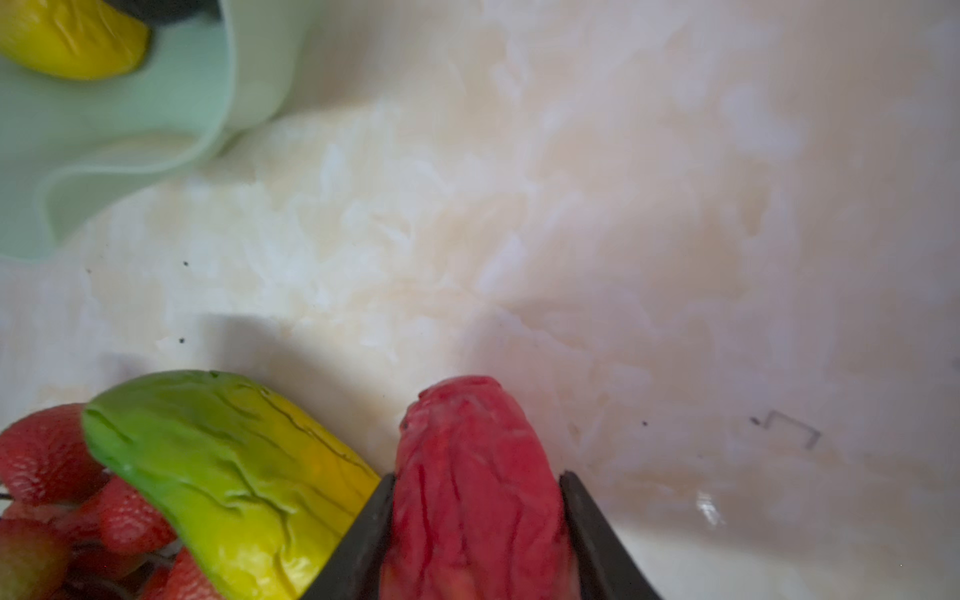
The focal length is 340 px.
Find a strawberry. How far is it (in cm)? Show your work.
Position in the image: (135, 528)
Endpoints: (99, 498), (154, 550)
Size in the image = √((154 - 99)² + (550 - 498)²) = 76 px
Real size ≈ 2.9 cm
Distance = focal length · real size / size in the image = 340 · 2.9 / 76 = 13.0 cm
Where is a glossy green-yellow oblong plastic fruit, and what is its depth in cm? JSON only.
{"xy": [258, 486], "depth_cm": 10.6}
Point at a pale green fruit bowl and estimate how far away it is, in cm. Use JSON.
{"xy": [118, 113], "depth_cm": 16.2}
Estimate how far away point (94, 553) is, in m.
0.141
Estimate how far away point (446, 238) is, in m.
0.129
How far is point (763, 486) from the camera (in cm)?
10.3
